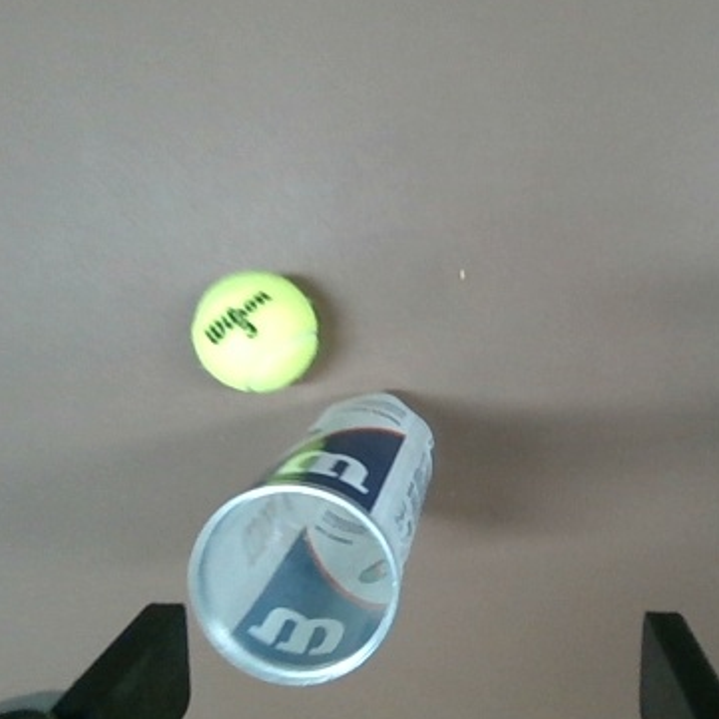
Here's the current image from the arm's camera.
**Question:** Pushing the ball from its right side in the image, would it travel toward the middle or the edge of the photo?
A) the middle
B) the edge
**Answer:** B) the edge

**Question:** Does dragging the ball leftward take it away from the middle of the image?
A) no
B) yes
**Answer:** B) yes

